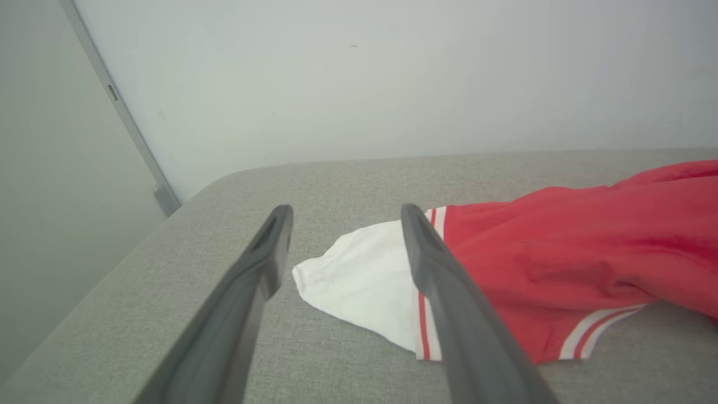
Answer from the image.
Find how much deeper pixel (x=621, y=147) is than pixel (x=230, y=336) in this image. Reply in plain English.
Approximately 49.9 centimeters.

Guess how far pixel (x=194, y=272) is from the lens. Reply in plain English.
It's about 28.8 centimeters away.

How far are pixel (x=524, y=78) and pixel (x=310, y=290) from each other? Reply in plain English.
Looks like 55.8 centimeters.

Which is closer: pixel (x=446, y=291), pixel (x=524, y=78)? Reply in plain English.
That would be pixel (x=446, y=291).

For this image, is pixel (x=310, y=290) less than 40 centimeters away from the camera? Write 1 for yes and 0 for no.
1

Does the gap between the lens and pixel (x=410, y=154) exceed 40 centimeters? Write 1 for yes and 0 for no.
1

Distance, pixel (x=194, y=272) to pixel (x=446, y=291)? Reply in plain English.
Somewhere around 29.9 centimeters.

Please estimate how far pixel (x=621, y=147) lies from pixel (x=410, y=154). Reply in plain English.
Roughly 45.1 centimeters.

